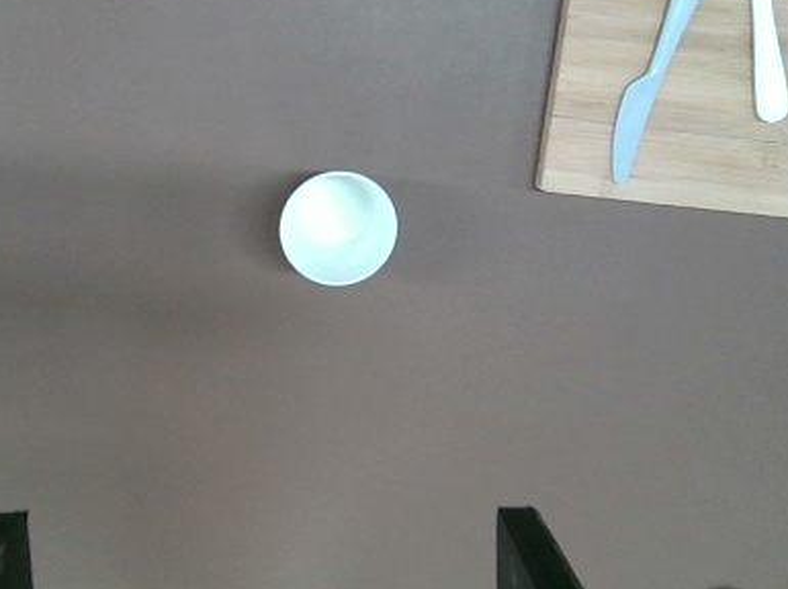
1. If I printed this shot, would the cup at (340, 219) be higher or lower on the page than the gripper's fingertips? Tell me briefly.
In the shot, the cup at (340, 219) appears higher than the gripper's fingertips.
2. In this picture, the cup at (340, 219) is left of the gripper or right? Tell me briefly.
Measured against the claw, the cup at (340, 219) lies right.
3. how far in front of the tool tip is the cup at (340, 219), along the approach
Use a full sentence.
Ignoring sideways offset, the cup at (340, 219) is ahead of the fingertips along the tool axis by 372 millimetres.
